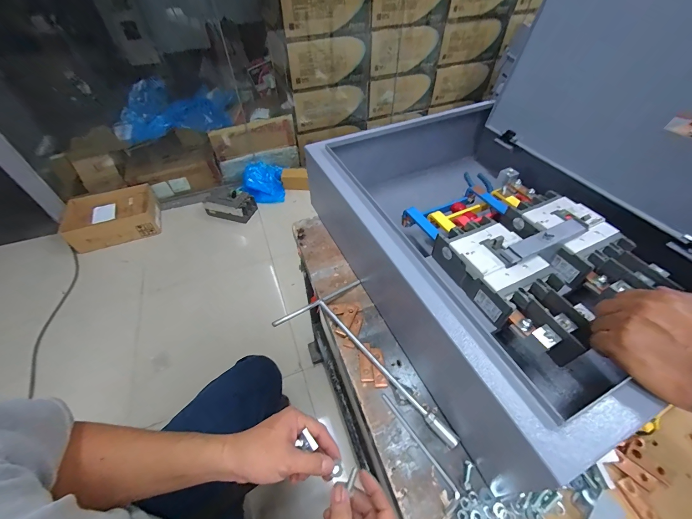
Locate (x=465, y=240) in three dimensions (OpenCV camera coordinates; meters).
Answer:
(0.191, -0.031, 0.471)

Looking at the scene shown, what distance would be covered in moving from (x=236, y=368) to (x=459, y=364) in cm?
46.6

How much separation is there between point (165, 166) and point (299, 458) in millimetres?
1696

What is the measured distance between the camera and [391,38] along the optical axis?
62.30 inches

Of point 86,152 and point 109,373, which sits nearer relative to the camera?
point 109,373

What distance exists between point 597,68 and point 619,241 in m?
0.365

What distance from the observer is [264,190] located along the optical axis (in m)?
1.695

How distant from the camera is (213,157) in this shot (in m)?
1.619

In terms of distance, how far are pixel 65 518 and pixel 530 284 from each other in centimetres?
52.5

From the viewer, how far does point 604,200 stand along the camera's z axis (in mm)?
636

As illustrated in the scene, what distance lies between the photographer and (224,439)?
0.341 meters

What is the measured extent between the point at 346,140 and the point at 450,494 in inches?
23.08

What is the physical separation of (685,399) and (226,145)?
1823 millimetres

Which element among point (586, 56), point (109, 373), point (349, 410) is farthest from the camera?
point (109, 373)

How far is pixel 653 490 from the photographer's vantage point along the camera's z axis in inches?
13.68

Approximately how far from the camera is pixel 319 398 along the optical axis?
3.549ft

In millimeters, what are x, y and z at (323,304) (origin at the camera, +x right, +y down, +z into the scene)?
(-37, 76, 501)

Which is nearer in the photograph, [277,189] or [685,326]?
[685,326]

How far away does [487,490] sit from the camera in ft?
1.157

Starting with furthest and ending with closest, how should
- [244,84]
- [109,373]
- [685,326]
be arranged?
[244,84] > [109,373] > [685,326]

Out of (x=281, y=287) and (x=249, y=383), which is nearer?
(x=249, y=383)

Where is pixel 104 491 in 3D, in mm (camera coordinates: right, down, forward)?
(-255, 244, 311)

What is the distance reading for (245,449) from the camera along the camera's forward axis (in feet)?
1.089
